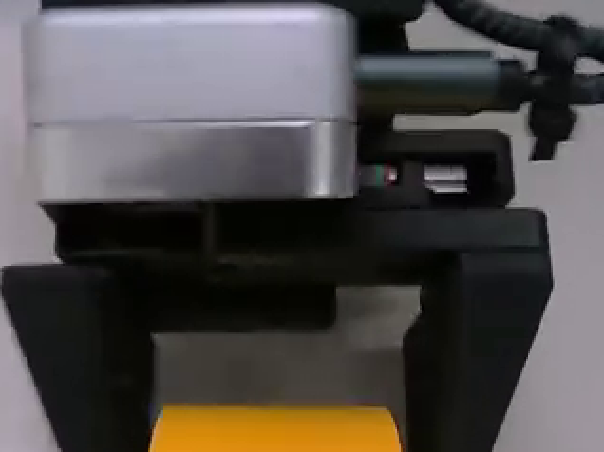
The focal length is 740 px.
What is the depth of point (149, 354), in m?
0.189
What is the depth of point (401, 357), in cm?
21.3
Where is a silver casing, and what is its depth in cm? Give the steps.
Position in the image: (223, 101)
Opposite edges: (26, 106), (353, 99)
Size in the image = √((353 - 26)² + (106 - 99)²) = 327 px
Real size ≈ 4.1 cm
Depth = focal length · real size / size in the image = 740 · 4.1 / 327 = 9.3 cm
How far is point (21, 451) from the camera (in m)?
0.203
